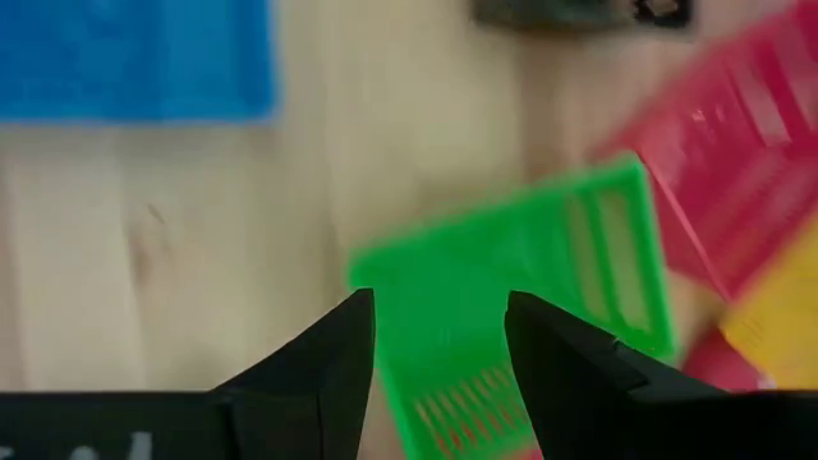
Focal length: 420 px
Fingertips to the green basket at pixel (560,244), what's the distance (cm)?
15.3cm

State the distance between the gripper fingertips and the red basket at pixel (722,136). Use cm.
27.6cm

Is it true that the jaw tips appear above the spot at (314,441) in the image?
yes

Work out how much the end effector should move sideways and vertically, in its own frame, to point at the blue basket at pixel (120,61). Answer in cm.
left by 13.5cm; up by 6.2cm

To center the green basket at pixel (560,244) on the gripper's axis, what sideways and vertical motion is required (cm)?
right by 7.9cm; down by 3.5cm

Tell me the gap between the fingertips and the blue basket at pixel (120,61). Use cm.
17.8cm

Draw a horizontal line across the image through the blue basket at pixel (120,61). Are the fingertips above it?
no

